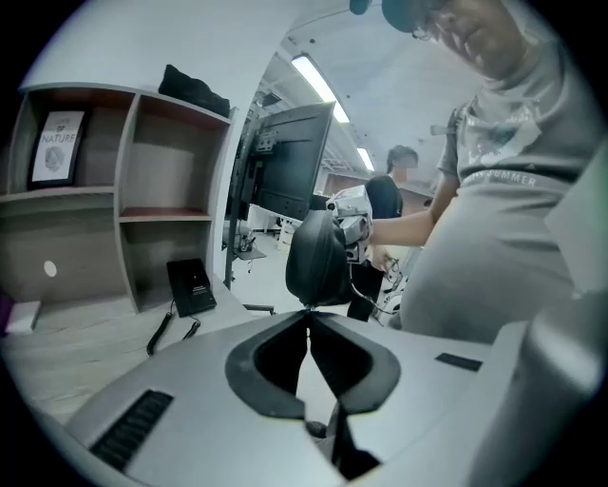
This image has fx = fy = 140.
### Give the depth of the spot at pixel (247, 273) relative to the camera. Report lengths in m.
The spot at pixel (247, 273) sits about 1.965 m away.

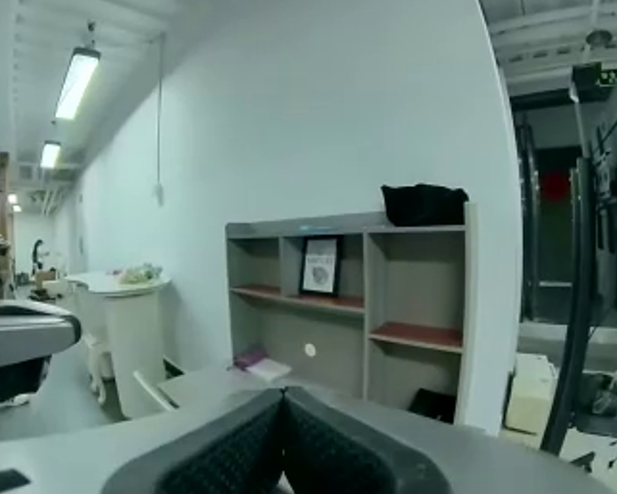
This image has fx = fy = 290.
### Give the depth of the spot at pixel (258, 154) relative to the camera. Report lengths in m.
The spot at pixel (258, 154) sits about 1.201 m away.

